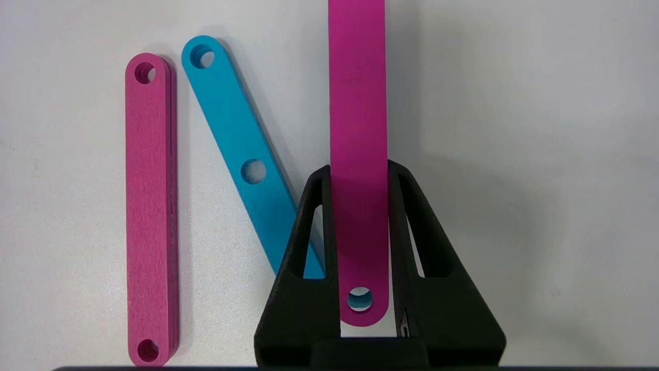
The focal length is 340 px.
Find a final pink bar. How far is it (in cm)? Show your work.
Location: (358, 129)
Endpoints: (330, 168), (387, 167)
Apparent size = √((387 − 330)² + (168 − 167)²) = 57 px
Actual size ≈ 2.0 cm
Depth = focal length × actual size / apparent size = 340 × 2.0 / 57 = 11.9 cm
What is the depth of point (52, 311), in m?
0.146
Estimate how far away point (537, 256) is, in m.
0.126
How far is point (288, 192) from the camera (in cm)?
13.2
